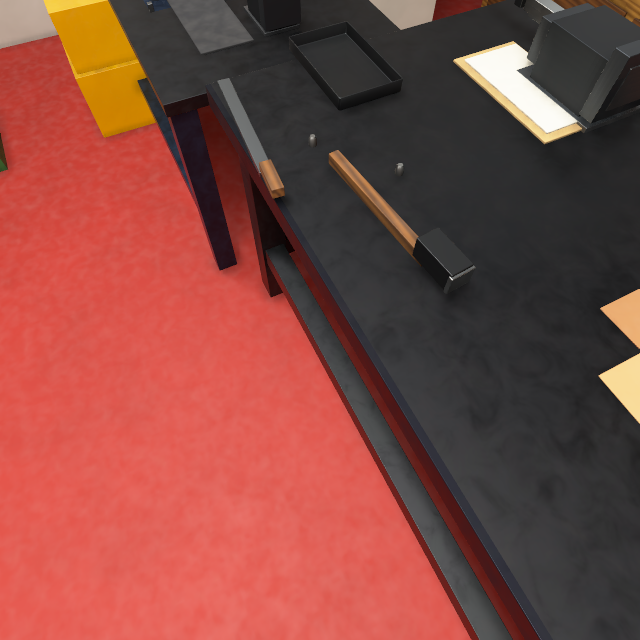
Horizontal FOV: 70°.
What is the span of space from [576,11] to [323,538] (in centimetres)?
157.0

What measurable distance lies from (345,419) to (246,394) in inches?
14.48

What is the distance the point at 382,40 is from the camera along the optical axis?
1276mm

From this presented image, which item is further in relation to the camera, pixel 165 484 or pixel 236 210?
pixel 236 210

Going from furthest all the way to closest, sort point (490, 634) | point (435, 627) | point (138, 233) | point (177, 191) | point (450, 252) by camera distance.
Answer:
point (177, 191) > point (138, 233) > point (435, 627) > point (490, 634) > point (450, 252)

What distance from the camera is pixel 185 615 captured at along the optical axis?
131.1 cm

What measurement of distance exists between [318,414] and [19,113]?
91.51 inches

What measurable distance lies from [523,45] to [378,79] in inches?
17.45

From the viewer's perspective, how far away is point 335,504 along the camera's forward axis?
1.461m

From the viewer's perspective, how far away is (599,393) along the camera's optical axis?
0.751 meters

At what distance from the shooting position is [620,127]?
1088 millimetres

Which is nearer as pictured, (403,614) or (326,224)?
(326,224)

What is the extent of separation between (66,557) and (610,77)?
1910mm

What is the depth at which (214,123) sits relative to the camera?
2.409 metres

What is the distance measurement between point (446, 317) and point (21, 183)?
2.246m

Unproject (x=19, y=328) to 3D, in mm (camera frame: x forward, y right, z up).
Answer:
(1787, -1179, -33)

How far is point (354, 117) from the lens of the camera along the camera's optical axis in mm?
1108

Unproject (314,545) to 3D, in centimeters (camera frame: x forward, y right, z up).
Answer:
(140.2, -1.7, -69.4)

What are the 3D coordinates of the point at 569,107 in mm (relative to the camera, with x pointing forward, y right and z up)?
(1094, 599, 511)

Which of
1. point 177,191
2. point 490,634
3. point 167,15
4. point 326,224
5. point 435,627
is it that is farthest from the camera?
point 177,191

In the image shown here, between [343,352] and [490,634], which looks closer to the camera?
[490,634]

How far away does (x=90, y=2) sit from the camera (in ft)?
6.257

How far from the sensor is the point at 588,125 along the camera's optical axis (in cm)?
106.9
